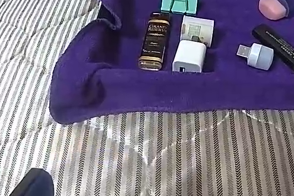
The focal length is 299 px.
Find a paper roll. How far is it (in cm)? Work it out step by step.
Pixel: (197, 29)
Edges: (181, 28), (212, 34)
Apparent span = sqrt((212 - 181)^2 + (34 - 28)^2) = 32 px
Actual span: about 3.1 cm
Distance from the camera = focal length * actual span / apparent span = 299 * 3.1 / 32 = 29.0 cm
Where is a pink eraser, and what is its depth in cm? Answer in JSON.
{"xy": [272, 6], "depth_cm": 33.3}
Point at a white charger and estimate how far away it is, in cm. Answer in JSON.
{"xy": [189, 56], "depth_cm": 26.3}
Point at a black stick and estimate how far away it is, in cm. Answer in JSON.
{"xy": [284, 48], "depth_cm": 29.6}
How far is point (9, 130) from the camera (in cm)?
24.4
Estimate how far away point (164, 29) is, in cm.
30.8
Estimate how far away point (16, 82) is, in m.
0.279
